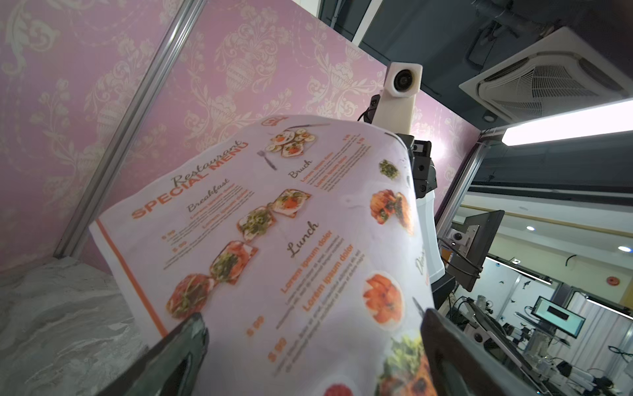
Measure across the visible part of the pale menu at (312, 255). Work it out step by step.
Real span ≈ 19.2 cm
Opposite edges: (107, 260), (423, 253)
Span in pixels = √((423 - 107)² + (260 - 253)²) = 316 px
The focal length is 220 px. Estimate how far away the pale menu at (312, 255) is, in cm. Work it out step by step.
Depth = focal length · real span / span in pixels = 220 · 19.2 / 316 = 13.4 cm
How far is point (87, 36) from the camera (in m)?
0.445
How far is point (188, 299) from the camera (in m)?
0.115
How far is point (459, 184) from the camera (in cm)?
78.0
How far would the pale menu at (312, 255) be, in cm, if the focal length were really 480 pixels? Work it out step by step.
Depth = focal length · real span / span in pixels = 480 · 19.2 / 316 = 29.2 cm
